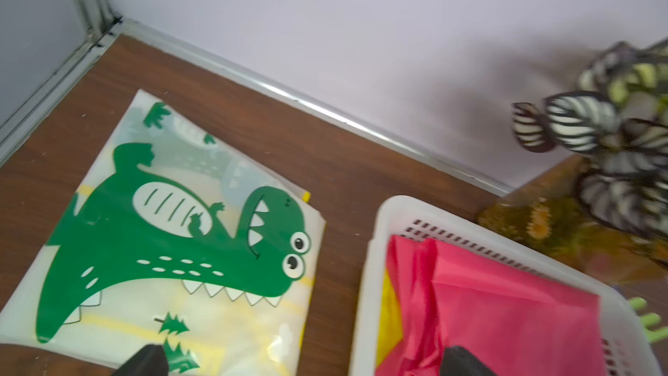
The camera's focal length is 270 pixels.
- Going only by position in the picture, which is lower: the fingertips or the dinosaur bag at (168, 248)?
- In the picture, the fingertips appear lower than the dinosaur bag at (168, 248).
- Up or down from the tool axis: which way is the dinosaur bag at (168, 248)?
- Move down.
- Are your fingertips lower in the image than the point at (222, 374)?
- No.
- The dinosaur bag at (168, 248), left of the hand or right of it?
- I'm going with left.
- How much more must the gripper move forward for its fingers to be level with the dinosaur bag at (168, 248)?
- Something like 13.5 centimetres.
